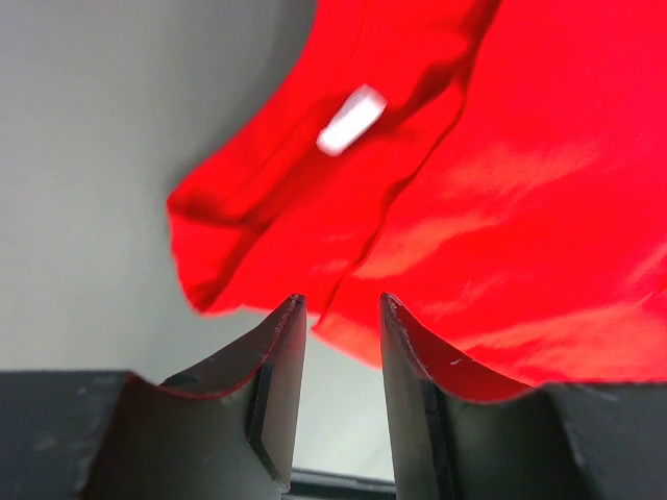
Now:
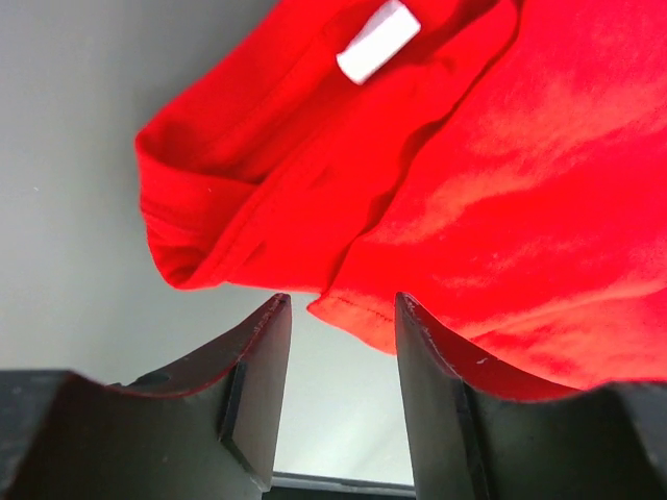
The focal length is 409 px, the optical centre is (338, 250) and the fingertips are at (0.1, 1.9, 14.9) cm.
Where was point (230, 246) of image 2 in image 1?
[244, 277]
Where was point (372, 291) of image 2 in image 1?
[362, 317]
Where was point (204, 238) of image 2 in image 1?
[222, 274]
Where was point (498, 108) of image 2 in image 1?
[458, 165]
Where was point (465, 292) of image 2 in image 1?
[443, 314]
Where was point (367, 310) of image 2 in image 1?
[359, 333]
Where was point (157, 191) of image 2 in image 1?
[185, 239]
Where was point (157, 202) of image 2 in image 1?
[185, 248]
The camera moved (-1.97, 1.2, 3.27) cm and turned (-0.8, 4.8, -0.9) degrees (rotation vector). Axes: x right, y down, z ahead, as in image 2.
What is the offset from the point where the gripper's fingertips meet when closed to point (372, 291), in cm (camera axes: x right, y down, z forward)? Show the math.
In image 1: (362, 317)
Lens distortion: small
Without the rotation = (362, 317) rotated by (0.8, -4.8, 0.9) degrees = (327, 311)
Parallax in x = 327 - 372 = -45 px
Pixels from centre = 327 - 338 = -11 px
Depth = (focal length · move right - pixels from centre · move ahead) / parallax = (409 · (-1.97) - (-11) · 3.27) / (-45) = (-805.73 - (-35.97)) / (-45) = -769.76 / (-45) = 17.1 cm
Right of the camera = (x - centre x) · depth / focal length = (372 - 338) · 17.1 / 409 = 1.4 cm
Down from the camera = (y - centre y) · depth / focal length = (291 - 250) · 17.1 / 409 = 1.7 cm
Offset = (right, down, depth) - fingertips = (1.4, 1.7, 17.1) - (0.1, 1.9, 14.9) = (1.3, -0.2, 2.2) cm
Would the fingertips close on that exact spot? no
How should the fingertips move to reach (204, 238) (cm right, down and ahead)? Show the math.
In image 1: (222, 274)
Lens distortion: small
Without the rotation = (222, 274) rotated by (0.8, -4.8, 0.9) degrees = (184, 267)
Parallax in y = 267 - 238 = 29 px
Pixels from centre = 267 - 250 = 17 px
Depth = (focal length · move down - pixels from centre · move ahead) / parallax = (409 · 1.2 - 17 · 3.27) / 29 = (490.8 - 55.59) / 29 = 435.21 / 29 = 15.0 cm
Right of the camera = (x - centre x) · depth / focal length = (204 - 338) · 15.0 / 409 = -4.9 cm
Down from the camera = (y - centre y) · depth / focal length = (238 - 250) · 15.0 / 409 = -0.4 cm
Offset = (right, down, depth) - fingertips = (-4.9, -0.4, 15.0) - (0.1, 1.9, 14.9) = (-5.0, -2.3, 0.1) cm
Would the fingertips close on that exact spot? no
